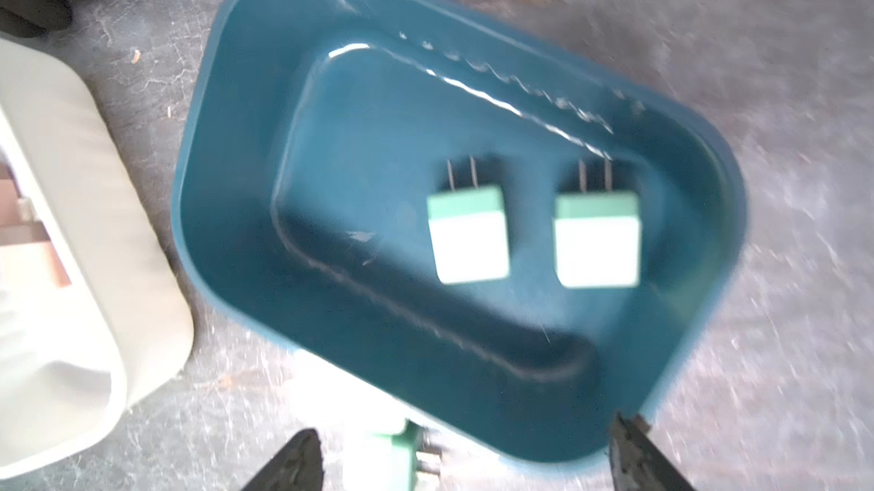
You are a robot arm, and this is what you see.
So how long's the blue tray at x=359, y=82 (millimeters)? Return JSON.
Answer: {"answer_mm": 251}
Tell me the width of the blue tray at x=359, y=82 in the real world. [millimeters] Return JSON.
Answer: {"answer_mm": 165}
nearer the camera? the blue tray at x=359, y=82 or the white tray at x=43, y=366
Return JSON.
Answer: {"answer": "blue tray"}
